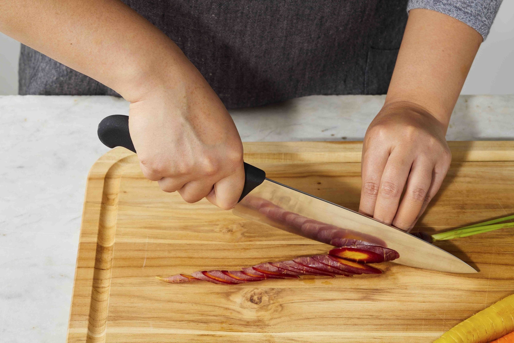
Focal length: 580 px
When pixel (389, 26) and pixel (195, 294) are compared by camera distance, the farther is pixel (389, 26).
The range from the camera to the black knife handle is 44.1 cm.
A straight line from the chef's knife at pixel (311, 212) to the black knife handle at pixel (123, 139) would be 16.7 cm long.
